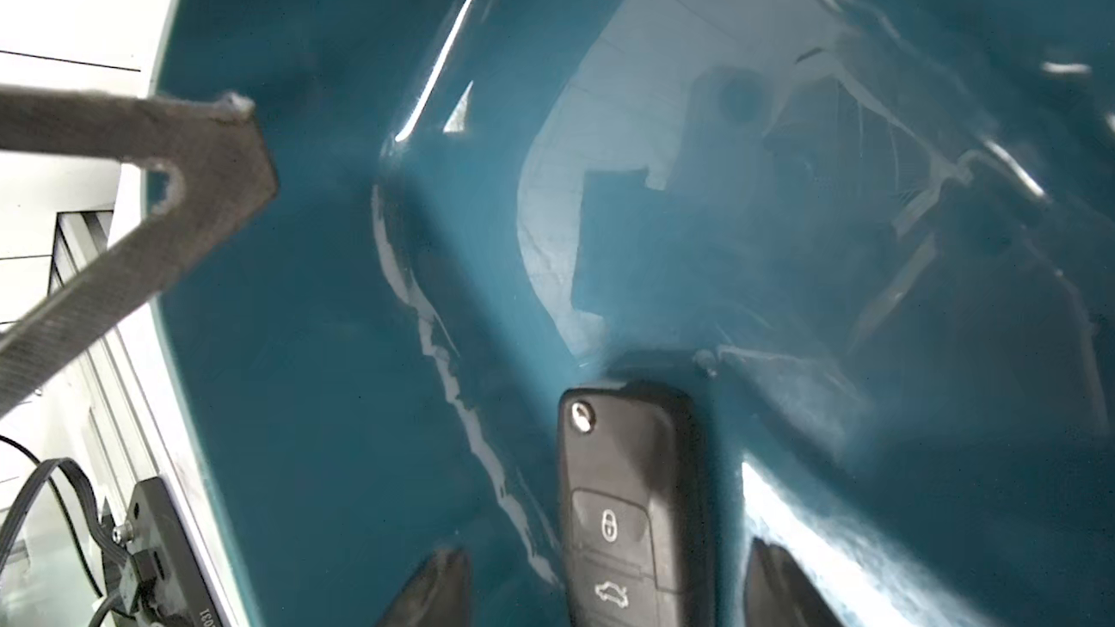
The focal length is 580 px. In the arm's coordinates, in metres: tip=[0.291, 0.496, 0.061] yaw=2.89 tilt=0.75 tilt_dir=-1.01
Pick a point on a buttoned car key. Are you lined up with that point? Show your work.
Buttoned car key: pixel (628, 439)
Going straight down, the gripper lands at: (676, 526)
Error right in the image ≈ -0.011 m
Error up in the image ≈ 0.015 m
Image right, in the arm's axes = (cos(yaw), sin(yaw)) = (cos(2.89), sin(2.89)) = (-0.969, 0.249)
Image up, in the arm's axes = (-sin(yaw), cos(yaw)) = (-0.249, -0.969)
Move = error right × image right + error up × image up = -0.011 × (-0.969, 0.249) + 0.015 × (-0.249, -0.969) = (0.007, -0.017) m
New position = tip + move = (0.291, 0.496) + (0.007, -0.017) = (0.298, 0.479) m
Length of the move = √(0.007² + (-0.017)²) = 0.018 m
Lined up (within 0.02 m)? 0.018 < 0.02, so yes
